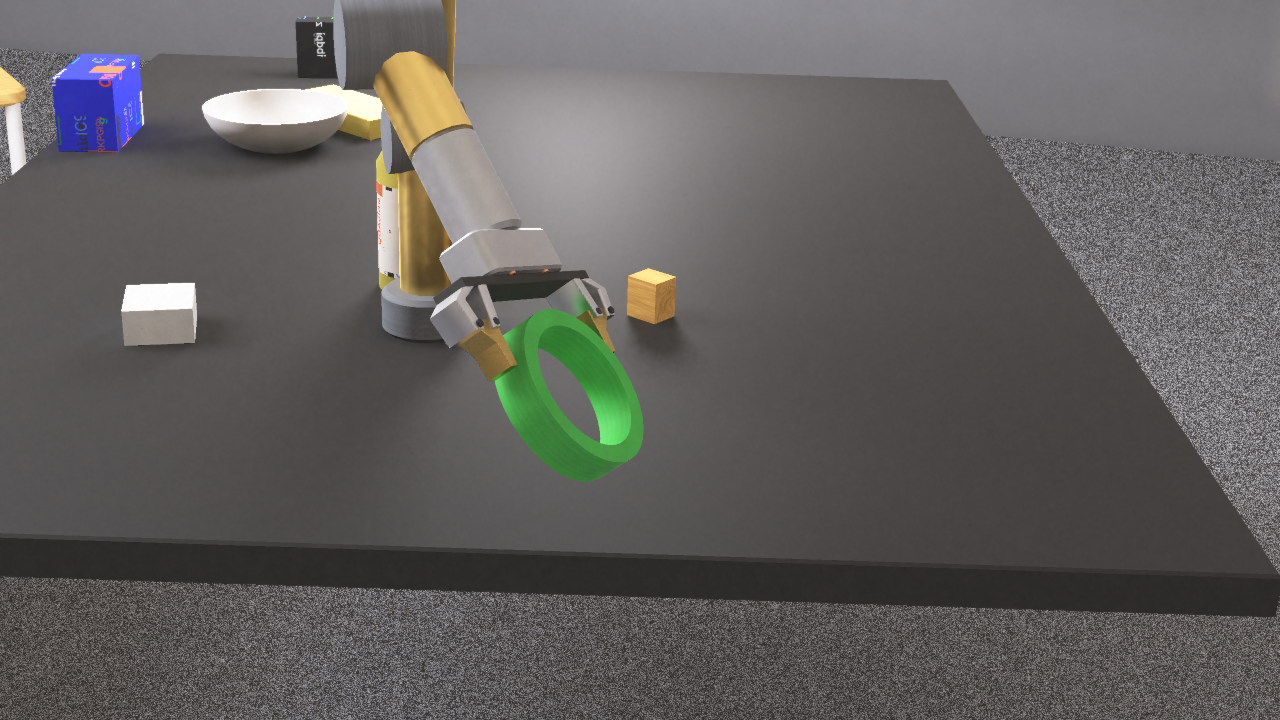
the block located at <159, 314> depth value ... 4 feet.
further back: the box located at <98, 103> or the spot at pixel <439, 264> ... The box located at <98, 103>.
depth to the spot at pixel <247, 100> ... 6 feet.
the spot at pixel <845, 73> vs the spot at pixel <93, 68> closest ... The spot at pixel <93, 68>.
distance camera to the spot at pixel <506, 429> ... 4 feet.
